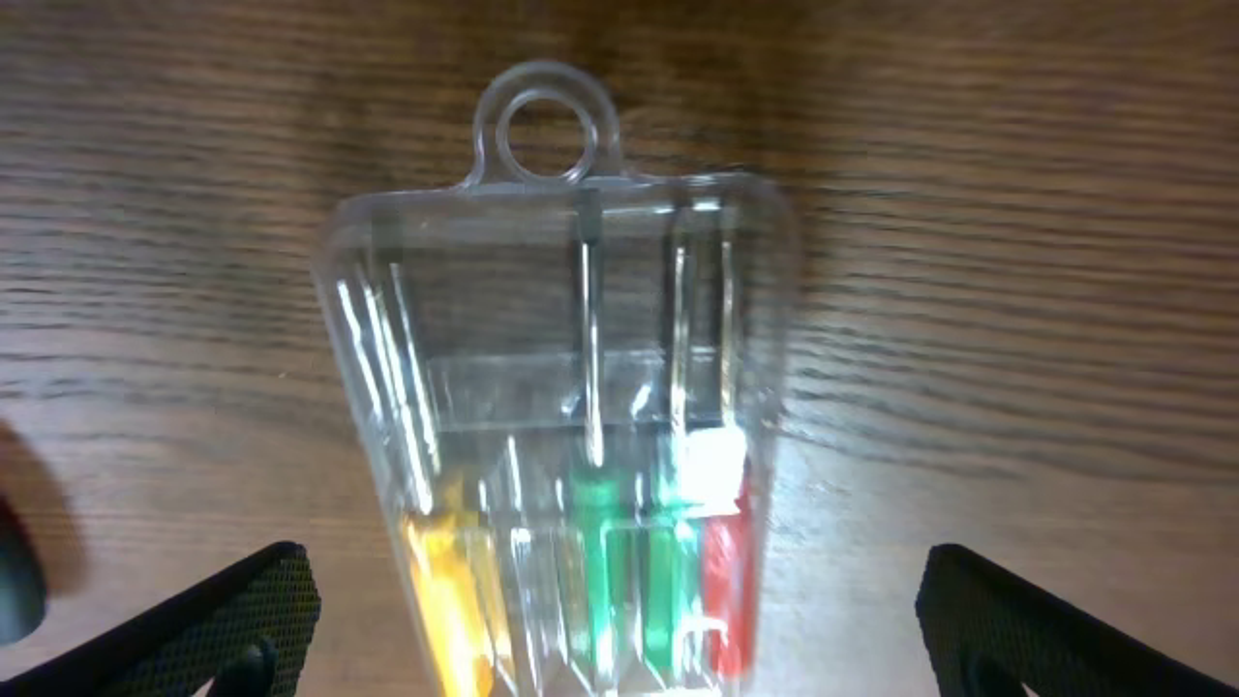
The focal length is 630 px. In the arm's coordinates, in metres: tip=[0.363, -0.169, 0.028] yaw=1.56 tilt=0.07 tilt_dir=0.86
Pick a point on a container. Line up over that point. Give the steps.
Container: pixel (556, 308)
Spot straight below the gripper: (604, 444)
Error right in the picture ≈ -0.008 m
Error up in the picture ≈ 0.028 m
Picture right, in the arm's axes = (cos(yaw), sin(yaw)) = (cos(1.56), sin(1.56)) = (0.011, 1.000)
Picture up, in the arm's axes = (-sin(yaw), cos(yaw)) = (-1.000, 0.011)
Move = error right × picture right + error up × picture up = -0.008 × (0.011, 1.000) + 0.028 × (-1.000, 0.011) = (-0.028, -0.008) m
Target = tip + move = (0.363, -0.169) + (-0.028, -0.008) = (0.335, -0.177) m
Distance to move = √((-0.028)² + (-0.008)²) = 0.029 m
Lined up before moving (within 0.02 m)? 0.029 ≥ 0.02, so no
